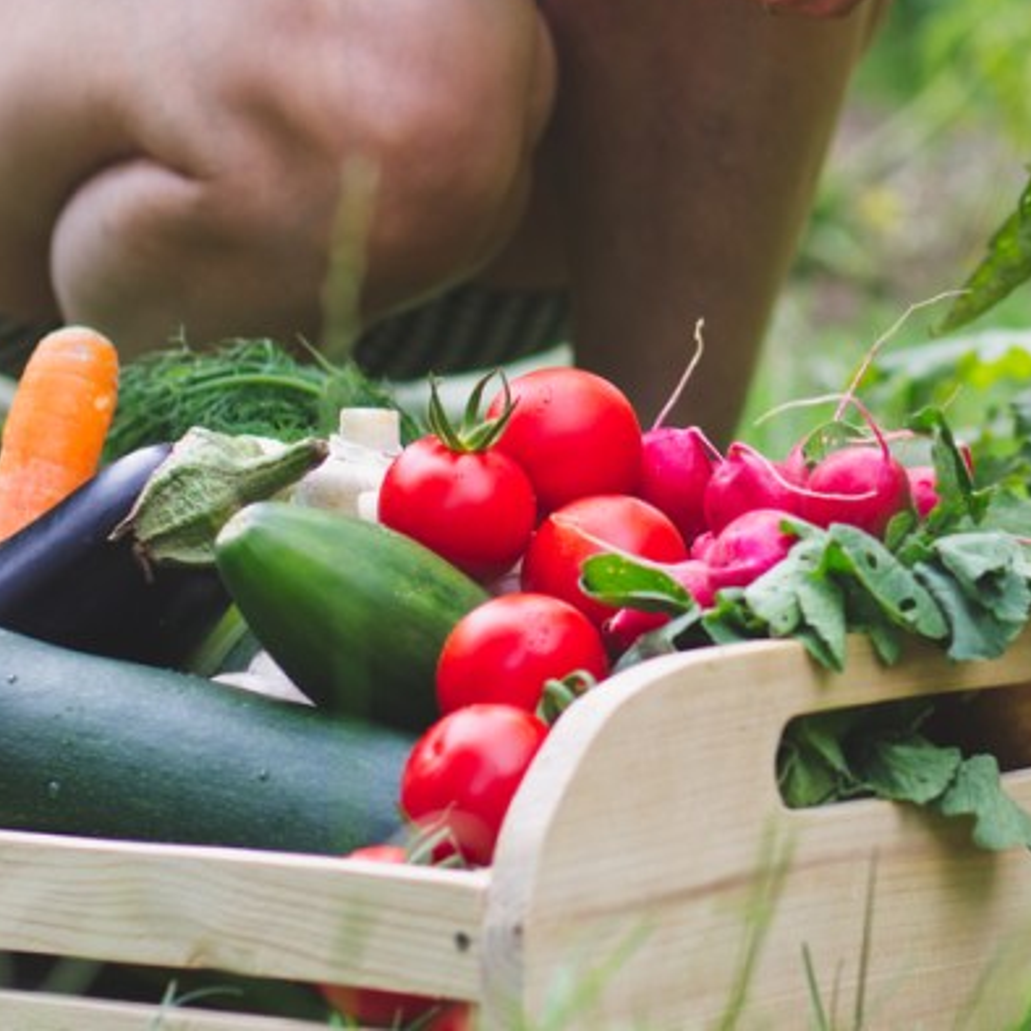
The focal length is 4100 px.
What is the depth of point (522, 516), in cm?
144.8
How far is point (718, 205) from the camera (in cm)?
197.8
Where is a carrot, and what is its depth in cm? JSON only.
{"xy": [51, 430], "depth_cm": 163.2}
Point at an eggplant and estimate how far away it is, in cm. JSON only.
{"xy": [92, 576], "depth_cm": 148.7}
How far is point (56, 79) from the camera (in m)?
1.814
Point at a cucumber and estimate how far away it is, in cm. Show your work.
Position in the image: (346, 608)
Edge pixels: (226, 522), (433, 668)
Size in pixels = √((433 − 226)² + (668 − 522)²) = 253 px
Actual size ≈ 8.6 cm
Depth = focal length × actual size ÷ size in pixels = 4100 × 8.6 ÷ 253 = 139.4 cm
